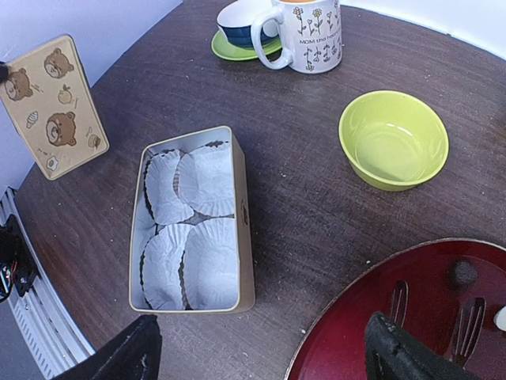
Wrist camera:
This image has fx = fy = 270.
Closer to the gripper's fingertips: the green bowl at column 392, row 134 or the red tray at column 330, row 352?
=> red tray
To bring the red tray at column 330, row 352 to the bear-printed lid at column 44, row 94, should the robot move it toward the left or the right side of the image?
=> left
Which is it in the photo: is the bear-printed lid at column 44, row 94 up or down from the red tray at column 330, row 352?
=> up
